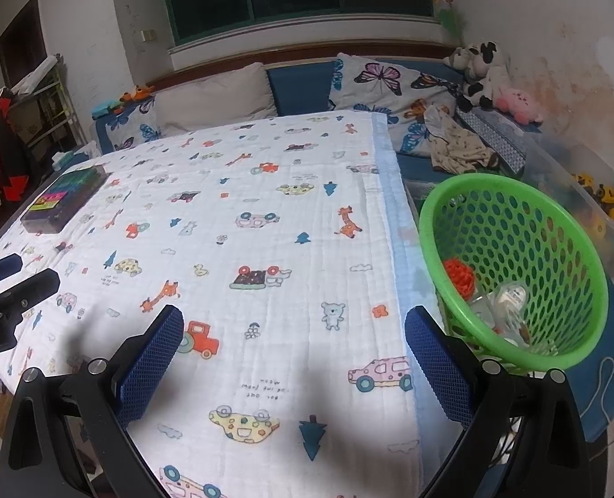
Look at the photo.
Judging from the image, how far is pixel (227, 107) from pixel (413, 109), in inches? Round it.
Roughly 33 in in a straight line.
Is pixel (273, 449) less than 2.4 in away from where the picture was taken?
no
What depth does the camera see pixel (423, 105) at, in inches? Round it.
I'd say 40 in.
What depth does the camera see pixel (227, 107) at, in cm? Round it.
Its depth is about 109 cm.
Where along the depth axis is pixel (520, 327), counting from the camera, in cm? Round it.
Its depth is about 29 cm.
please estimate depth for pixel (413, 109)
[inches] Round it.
Close to 40 in.
